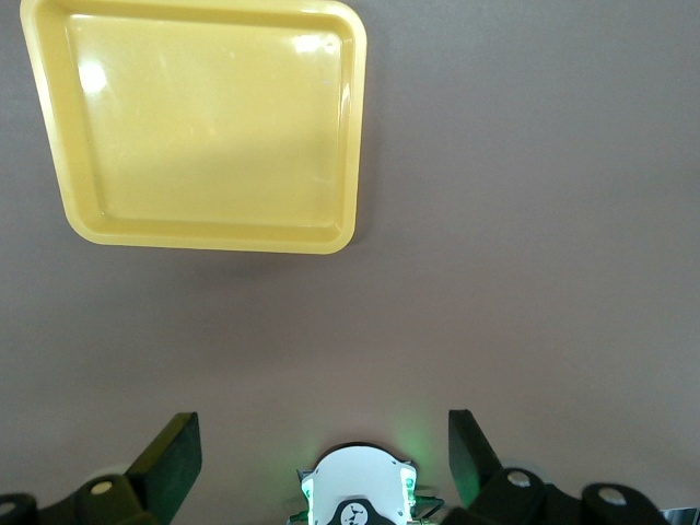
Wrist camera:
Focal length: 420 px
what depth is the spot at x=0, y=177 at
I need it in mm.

Its depth is about 491 mm.

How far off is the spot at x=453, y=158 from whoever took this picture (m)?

It's about 0.491 m away.

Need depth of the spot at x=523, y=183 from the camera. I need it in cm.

50.3 cm.

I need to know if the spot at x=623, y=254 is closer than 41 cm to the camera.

No

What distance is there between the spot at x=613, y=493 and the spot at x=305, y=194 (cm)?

About 45.1 cm apart.

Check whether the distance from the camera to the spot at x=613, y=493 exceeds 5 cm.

Yes

